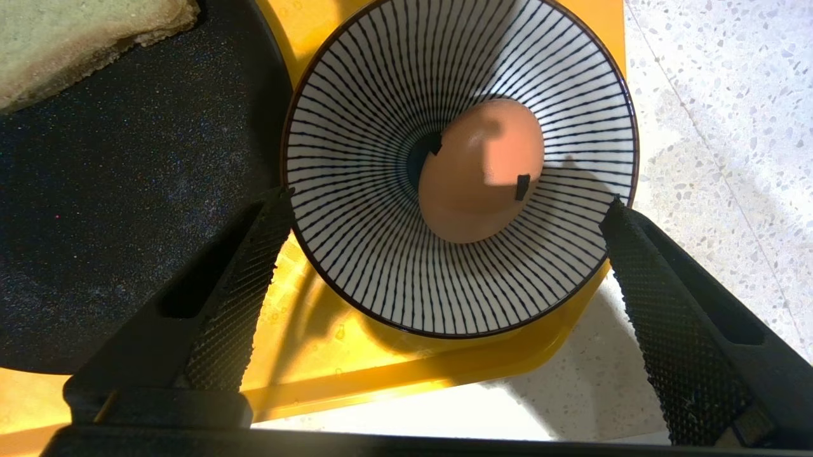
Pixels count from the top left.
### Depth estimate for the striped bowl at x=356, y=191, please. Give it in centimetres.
Maybe 15.9cm.

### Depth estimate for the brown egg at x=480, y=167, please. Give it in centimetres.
Maybe 14.4cm.

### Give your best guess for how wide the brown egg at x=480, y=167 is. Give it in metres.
roughly 0.037m

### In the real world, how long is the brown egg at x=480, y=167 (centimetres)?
I'd guess 5.8cm.

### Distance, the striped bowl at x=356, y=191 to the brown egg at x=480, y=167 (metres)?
Looks like 0.049m.

